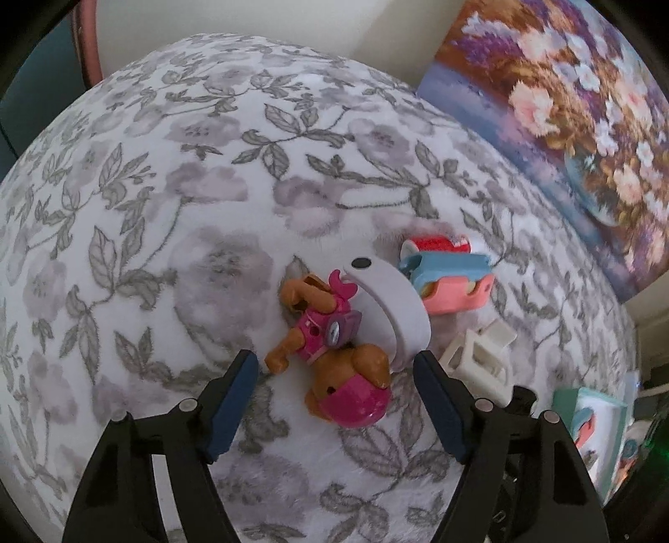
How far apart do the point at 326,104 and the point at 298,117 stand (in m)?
0.043

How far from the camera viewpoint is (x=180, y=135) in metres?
0.168

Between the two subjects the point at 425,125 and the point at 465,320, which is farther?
the point at 425,125

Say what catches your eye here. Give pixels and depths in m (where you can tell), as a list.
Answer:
- white curved band (394,301)
- brown-and-pink plastic toy dog (335,363): 0.109 m
- grey floral bedspread (188,209): 0.147 m

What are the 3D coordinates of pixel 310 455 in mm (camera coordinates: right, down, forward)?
(-12, 91, 117)

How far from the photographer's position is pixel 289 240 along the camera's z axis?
0.508 feet

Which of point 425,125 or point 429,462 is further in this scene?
point 425,125

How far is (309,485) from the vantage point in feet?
0.361

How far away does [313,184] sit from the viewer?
175 mm

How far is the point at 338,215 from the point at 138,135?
21.4cm

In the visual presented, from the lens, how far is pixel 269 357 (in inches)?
4.83

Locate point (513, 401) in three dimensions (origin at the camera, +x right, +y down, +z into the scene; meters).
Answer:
(0.126, 0.081, 0.134)

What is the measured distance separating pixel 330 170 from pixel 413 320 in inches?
5.26

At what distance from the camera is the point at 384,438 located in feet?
0.420

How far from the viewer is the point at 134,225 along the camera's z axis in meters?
0.135

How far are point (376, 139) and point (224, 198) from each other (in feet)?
0.490

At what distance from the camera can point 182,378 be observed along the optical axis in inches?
4.54

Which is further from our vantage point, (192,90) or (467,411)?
(192,90)
